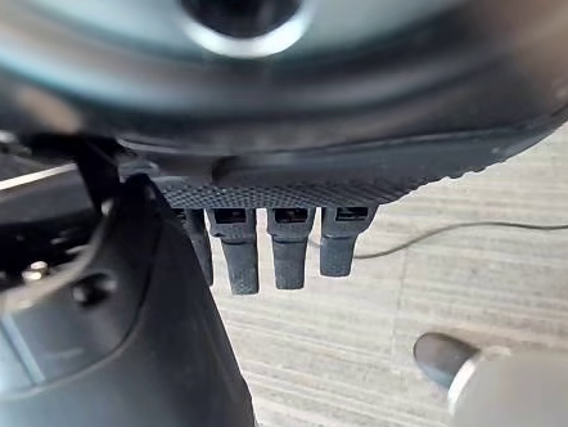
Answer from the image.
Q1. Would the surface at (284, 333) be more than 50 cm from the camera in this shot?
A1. Yes

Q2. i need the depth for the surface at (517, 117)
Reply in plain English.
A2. The depth is 6.8 cm.

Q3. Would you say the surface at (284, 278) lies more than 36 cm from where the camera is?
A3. No

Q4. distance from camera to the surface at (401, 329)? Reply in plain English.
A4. It's roughly 63.7 cm from the lens.

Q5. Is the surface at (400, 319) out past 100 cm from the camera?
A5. No

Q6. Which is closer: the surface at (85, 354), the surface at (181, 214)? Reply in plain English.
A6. The surface at (85, 354) is closer to the camera.

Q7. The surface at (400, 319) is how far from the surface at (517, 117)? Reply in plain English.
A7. Best guess: 62.4 cm.

